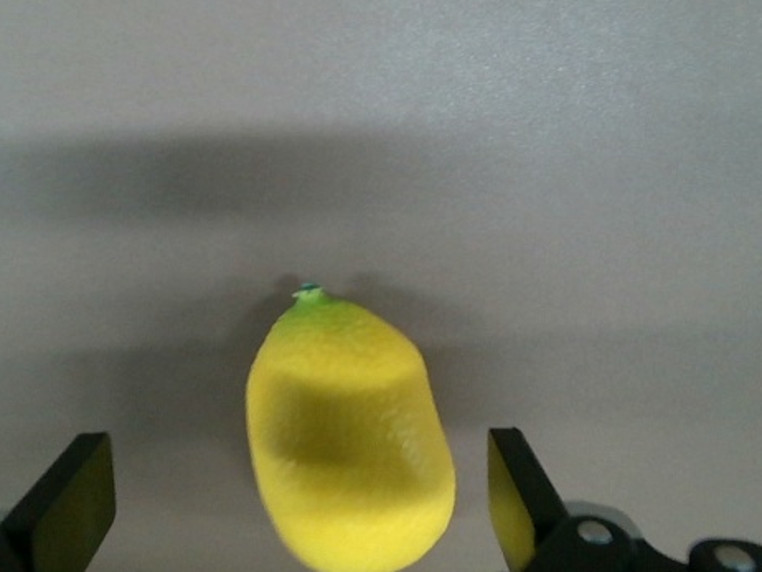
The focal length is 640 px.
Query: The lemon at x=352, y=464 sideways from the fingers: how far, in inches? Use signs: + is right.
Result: 0.5
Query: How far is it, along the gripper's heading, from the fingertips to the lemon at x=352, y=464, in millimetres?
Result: 5
